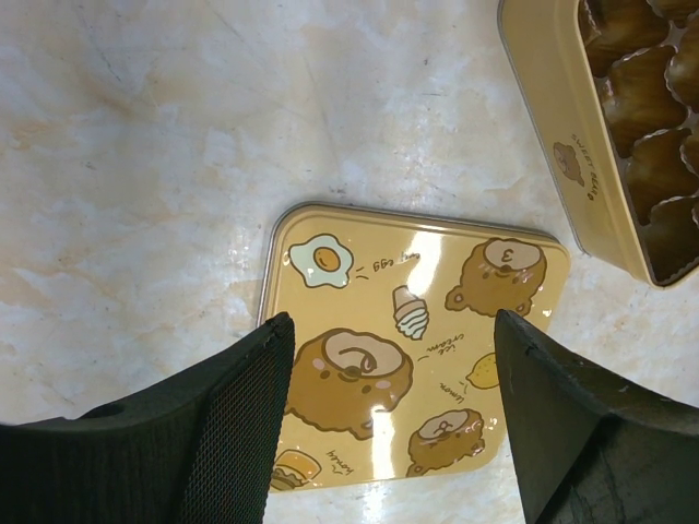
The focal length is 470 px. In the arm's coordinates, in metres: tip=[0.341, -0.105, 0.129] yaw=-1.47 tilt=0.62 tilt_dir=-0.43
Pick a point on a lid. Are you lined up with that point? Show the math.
Lid: at (391, 283)
Where the gripper would land if it went straight down: (326, 235)
Error right in the image: about 0.035 m
Error up in the image: about -0.031 m
Image right, in the arm's axes = (cos(yaw), sin(yaw)) = (cos(-1.47), sin(-1.47)) = (0.101, -0.995)
Image up, in the arm's axes = (-sin(yaw), cos(yaw)) = (0.995, 0.101)
Move = error right * image right + error up * image up = 0.035 * (0.101, -0.995) + (-0.031) * (0.995, 0.101) = (-0.027, -0.038) m
New position = tip + move = (0.341, -0.105) + (-0.027, -0.038) = (0.314, -0.143) m
Distance to move = sqrt((-0.027)^2 + (-0.038)^2) = 0.047 m
Lined up (within 0.02 m)? 0.047 >= 0.02, so no
